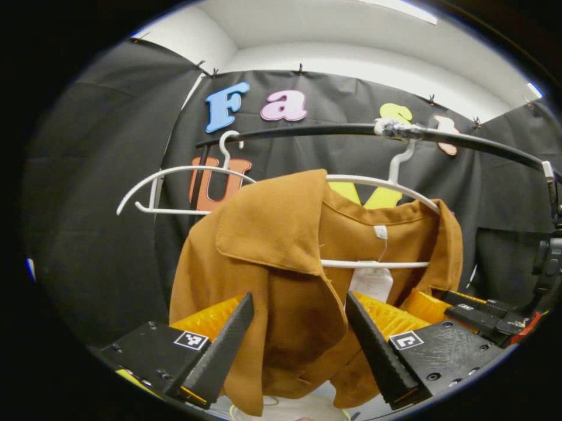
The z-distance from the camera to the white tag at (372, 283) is 15.6 centimetres.
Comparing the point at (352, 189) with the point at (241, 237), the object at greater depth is the point at (352, 189).
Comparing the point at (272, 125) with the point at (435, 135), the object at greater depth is the point at (272, 125).
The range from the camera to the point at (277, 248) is 12.6 centimetres.
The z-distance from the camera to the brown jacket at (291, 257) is 12.2 centimetres.
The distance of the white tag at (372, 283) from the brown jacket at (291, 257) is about 9.9 centimetres.
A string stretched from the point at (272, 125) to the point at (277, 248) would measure 78.0 centimetres.
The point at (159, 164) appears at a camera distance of 75.0 centimetres.
